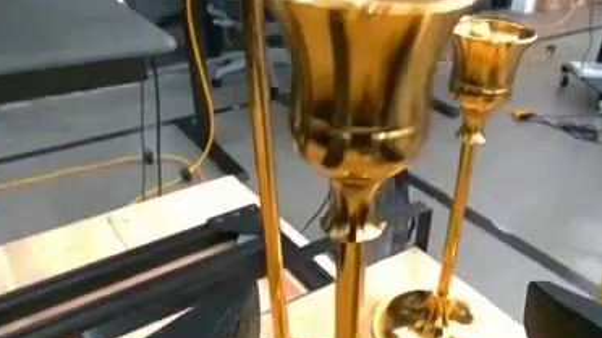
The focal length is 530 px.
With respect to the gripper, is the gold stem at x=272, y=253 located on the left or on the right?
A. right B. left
B.
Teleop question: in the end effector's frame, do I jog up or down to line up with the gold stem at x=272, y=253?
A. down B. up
A.
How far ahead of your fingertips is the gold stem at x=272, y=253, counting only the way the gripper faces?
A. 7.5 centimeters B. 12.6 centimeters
A.
